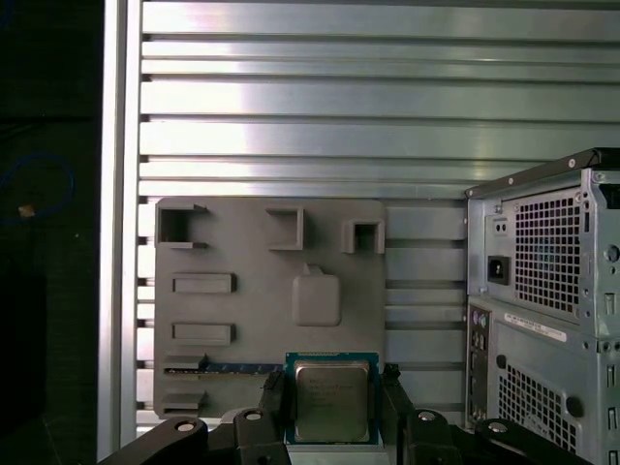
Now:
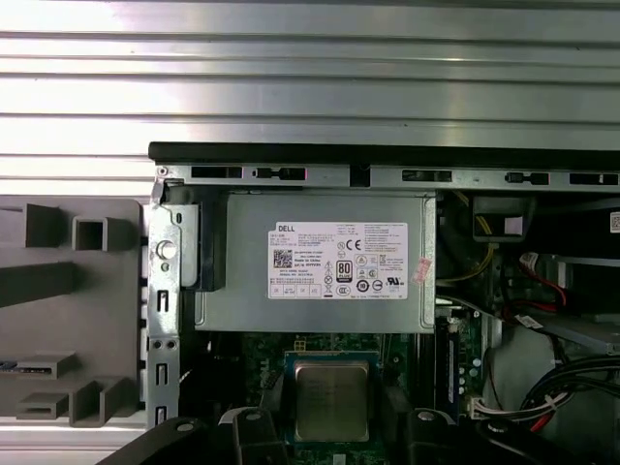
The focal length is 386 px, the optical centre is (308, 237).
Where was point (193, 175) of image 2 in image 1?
out of view
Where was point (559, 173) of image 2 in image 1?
out of view
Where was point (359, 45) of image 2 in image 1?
[598, 50]
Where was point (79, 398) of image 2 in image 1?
hidden
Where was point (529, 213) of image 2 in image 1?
out of view
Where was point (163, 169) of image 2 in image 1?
[600, 174]
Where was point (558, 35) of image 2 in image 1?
out of view
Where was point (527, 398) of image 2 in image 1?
out of view
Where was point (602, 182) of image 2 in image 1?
out of view
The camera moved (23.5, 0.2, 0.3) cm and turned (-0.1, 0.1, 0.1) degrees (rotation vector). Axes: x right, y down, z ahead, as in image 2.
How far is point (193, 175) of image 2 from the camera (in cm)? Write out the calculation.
In image 1: out of view, so can't triangulate
Depth: about 20.3 cm
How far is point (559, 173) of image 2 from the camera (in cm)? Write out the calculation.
In image 1: out of view, so can't triangulate
Depth: about 20.6 cm
